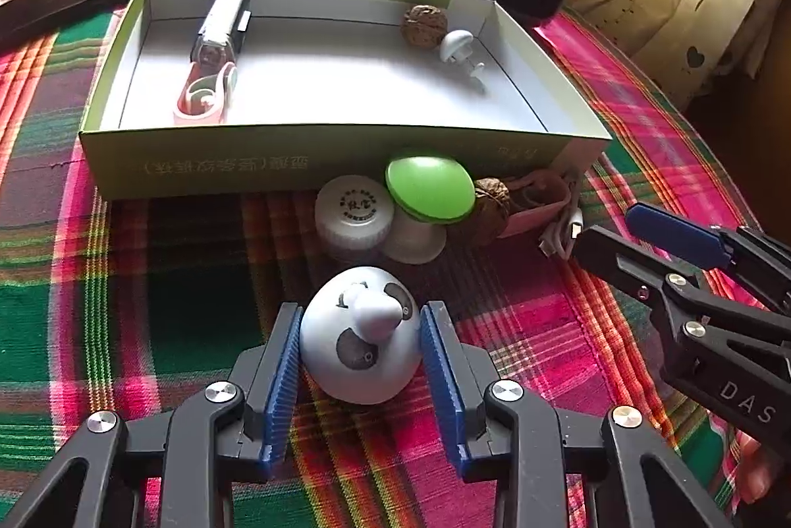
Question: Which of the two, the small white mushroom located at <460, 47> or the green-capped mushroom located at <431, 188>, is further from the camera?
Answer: the small white mushroom

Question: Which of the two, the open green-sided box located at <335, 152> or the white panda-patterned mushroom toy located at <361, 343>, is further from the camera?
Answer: the open green-sided box

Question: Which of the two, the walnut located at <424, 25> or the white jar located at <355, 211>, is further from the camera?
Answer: the walnut

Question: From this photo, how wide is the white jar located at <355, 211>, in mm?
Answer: 26 millimetres

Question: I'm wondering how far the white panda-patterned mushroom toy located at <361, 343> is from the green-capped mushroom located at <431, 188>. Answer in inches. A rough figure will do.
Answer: 2 inches

